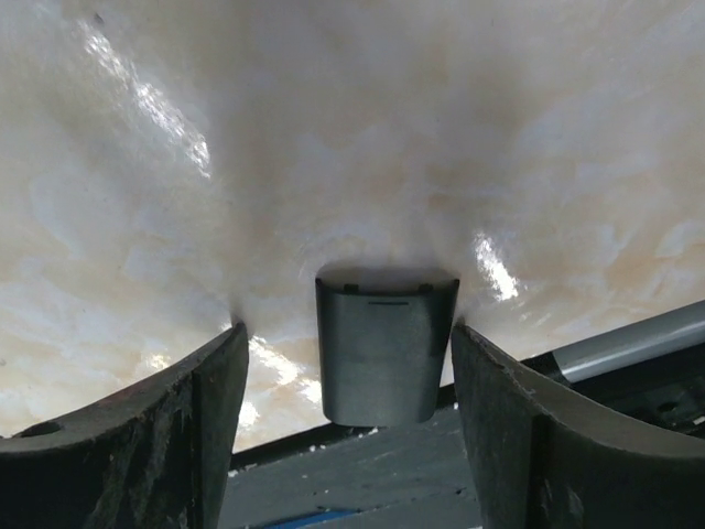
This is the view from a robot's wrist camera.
[request] Does the spot at column 89, row 455 sit beyond the 0.09m mark from the camera? Yes or no?
[reply] No.
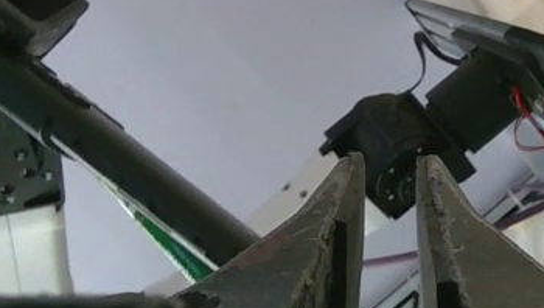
[request] Does the spot at column 101, row 159 sit beyond the 0.08m mark from the camera? Yes or no?
[reply] Yes.
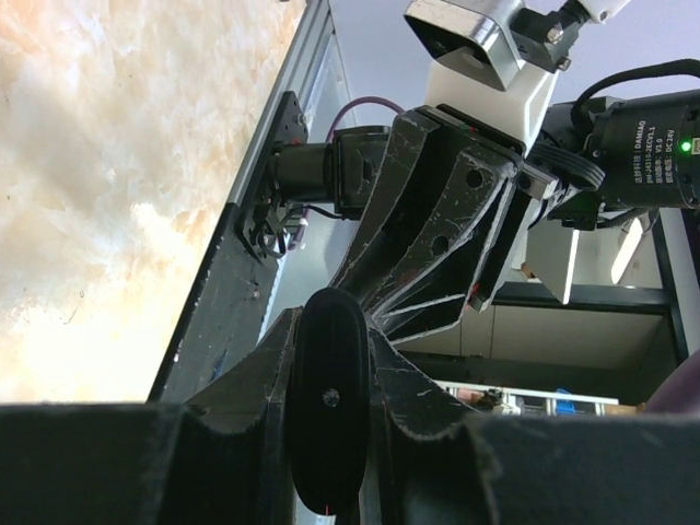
[request] Does the spot at column 429, row 391 sit beyond the 0.05m mark from the camera? Yes or no?
[reply] Yes.
